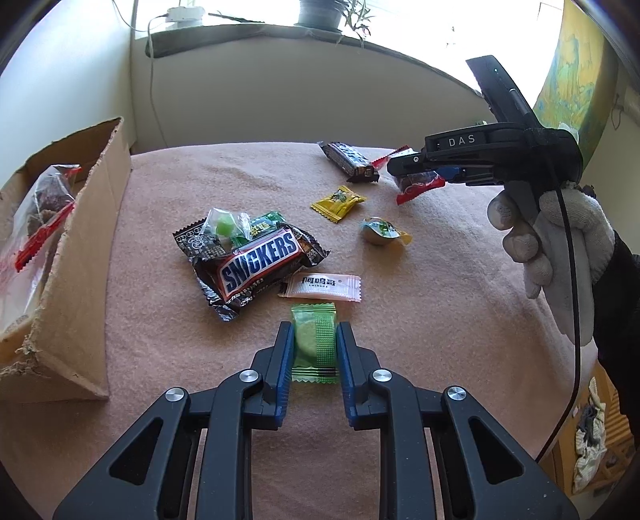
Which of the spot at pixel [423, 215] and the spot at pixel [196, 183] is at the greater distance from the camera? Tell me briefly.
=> Probably the spot at pixel [423, 215].
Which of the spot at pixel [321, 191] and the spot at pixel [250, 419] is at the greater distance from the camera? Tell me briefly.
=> Probably the spot at pixel [321, 191].
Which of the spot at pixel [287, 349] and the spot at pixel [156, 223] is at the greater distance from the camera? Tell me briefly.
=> Probably the spot at pixel [156, 223].
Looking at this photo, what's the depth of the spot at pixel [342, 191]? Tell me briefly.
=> I'd estimate 21.3cm.
